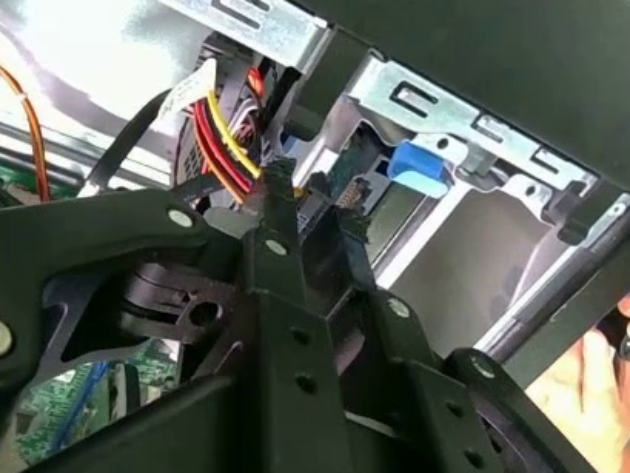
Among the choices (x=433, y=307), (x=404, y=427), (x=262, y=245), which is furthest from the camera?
(x=433, y=307)

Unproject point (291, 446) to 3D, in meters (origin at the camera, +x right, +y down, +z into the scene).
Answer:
(-0.003, 0.024, 0.070)

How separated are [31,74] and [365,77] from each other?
204 mm

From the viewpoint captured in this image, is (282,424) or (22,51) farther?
(22,51)

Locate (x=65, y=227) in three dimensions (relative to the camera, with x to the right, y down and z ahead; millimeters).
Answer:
(-38, -1, 89)

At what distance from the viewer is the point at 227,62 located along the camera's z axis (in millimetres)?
180

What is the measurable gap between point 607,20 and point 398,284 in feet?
0.538

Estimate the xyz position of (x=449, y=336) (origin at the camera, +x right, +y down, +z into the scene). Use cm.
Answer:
(5.3, 4.0, 25.0)

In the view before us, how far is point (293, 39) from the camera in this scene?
131 mm

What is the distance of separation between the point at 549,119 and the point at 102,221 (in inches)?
4.41

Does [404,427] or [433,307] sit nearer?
[404,427]

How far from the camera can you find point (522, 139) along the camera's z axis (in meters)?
0.162

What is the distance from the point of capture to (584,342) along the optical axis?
0.428m

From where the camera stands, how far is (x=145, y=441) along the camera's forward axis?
69 mm

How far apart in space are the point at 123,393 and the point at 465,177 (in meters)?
0.236

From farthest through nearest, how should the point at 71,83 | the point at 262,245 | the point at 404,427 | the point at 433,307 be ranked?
the point at 71,83, the point at 433,307, the point at 262,245, the point at 404,427

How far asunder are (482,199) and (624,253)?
7.5cm

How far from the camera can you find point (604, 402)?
44.2cm

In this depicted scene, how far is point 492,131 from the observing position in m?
0.158

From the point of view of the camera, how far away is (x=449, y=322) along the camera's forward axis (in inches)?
9.95

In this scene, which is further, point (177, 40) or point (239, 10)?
point (177, 40)

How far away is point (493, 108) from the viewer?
15.1cm
